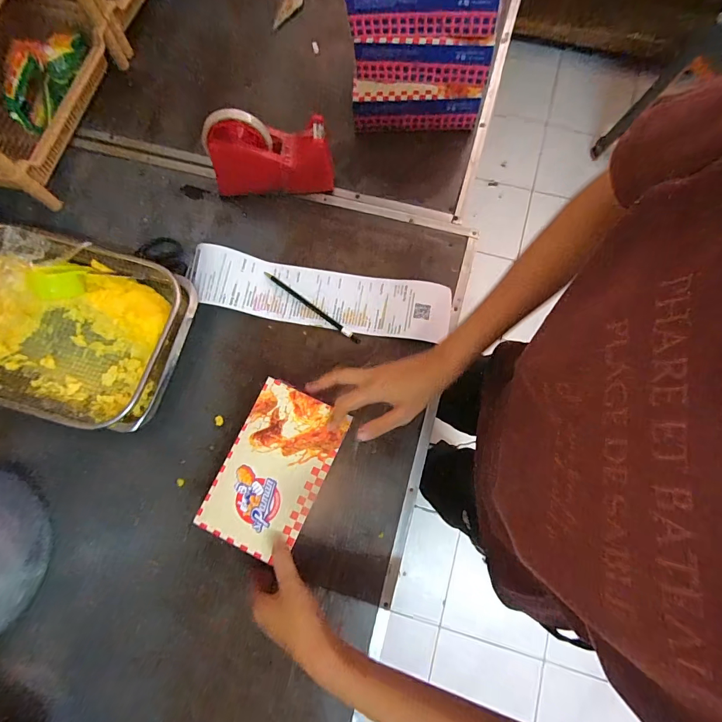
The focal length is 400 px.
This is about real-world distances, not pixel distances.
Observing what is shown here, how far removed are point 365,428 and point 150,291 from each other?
1.125 feet

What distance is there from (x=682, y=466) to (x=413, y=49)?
21.57 inches

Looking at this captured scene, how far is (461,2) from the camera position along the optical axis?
0.44 meters

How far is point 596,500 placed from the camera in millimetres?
215

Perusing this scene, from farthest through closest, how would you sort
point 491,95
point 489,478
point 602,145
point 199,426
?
point 602,145 > point 491,95 > point 199,426 > point 489,478

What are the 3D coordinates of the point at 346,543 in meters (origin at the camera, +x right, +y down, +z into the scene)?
(-0.017, 0.213, 0.464)

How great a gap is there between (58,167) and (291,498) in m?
0.59

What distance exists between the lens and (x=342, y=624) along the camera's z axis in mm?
443

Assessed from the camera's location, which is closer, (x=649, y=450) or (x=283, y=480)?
(x=649, y=450)

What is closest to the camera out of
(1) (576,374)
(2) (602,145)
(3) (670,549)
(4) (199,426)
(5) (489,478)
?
(3) (670,549)

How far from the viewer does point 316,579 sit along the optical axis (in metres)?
0.46

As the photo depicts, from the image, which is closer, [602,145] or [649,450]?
[649,450]

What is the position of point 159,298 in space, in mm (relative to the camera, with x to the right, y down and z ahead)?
(-268, -83, 527)

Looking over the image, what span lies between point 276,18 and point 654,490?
83.7 centimetres

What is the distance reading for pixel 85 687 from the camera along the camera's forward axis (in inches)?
17.81

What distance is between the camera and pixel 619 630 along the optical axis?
0.20m

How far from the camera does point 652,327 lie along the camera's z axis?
0.684ft

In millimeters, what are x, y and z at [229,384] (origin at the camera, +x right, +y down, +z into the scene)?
(-173, 31, 525)

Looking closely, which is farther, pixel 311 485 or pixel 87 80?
pixel 87 80

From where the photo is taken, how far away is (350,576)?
453 millimetres

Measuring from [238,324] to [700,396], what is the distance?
1.546 feet

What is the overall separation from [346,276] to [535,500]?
14.36 inches

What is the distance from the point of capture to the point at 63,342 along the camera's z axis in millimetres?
532
